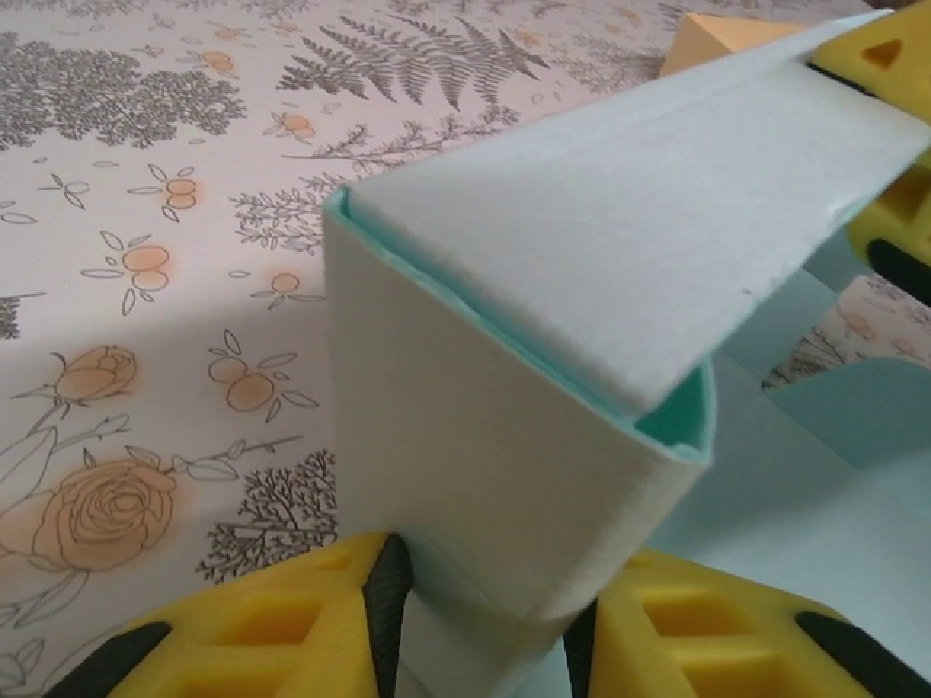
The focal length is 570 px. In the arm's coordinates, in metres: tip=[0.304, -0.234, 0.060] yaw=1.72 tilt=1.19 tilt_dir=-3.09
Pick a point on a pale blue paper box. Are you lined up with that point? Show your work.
Pale blue paper box: pixel (582, 291)
Going straight down, the gripper lands at: (481, 557)
Error right in the picture ≈ -0.003 m
Error up in the picture ≈ 0.002 m
Picture right, in the arm's axes = (cos(yaw), sin(yaw)) = (cos(1.72), sin(1.72)) = (-0.149, 0.989)
Picture up, in the arm's axes = (-sin(yaw), cos(yaw)) = (-0.989, -0.149)
Move = error right × picture right + error up × picture up = -0.003 × (-0.149, 0.989) + 0.002 × (-0.989, -0.149) = (-0.002, -0.003) m
Target = tip + move = (0.304, -0.234) + (-0.002, -0.003) = (0.302, -0.237) m
Distance to move = √((-0.002)² + (-0.003)²) = 0.004 m
Lined up (within 0.02 m)? 0.004 < 0.02, so yes
